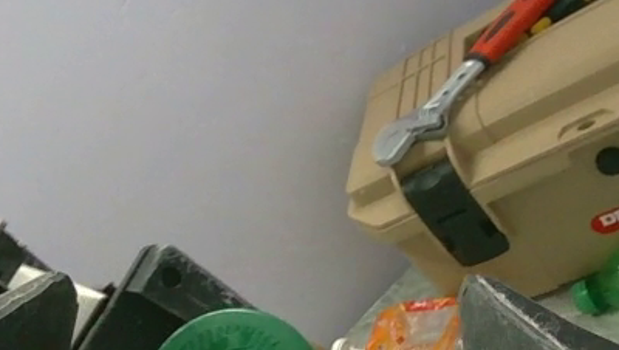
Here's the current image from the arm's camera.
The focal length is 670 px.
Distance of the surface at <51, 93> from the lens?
26.6in
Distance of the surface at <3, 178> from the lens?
26.4in
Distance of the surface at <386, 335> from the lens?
27.2in
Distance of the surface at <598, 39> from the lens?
20.6in
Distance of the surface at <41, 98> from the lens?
26.5in
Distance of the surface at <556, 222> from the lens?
23.3in
